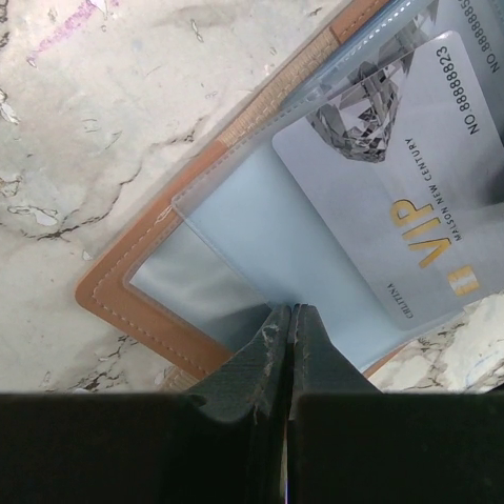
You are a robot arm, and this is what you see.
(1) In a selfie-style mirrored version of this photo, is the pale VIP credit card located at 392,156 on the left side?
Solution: yes
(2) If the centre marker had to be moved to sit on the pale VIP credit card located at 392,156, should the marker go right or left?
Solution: right
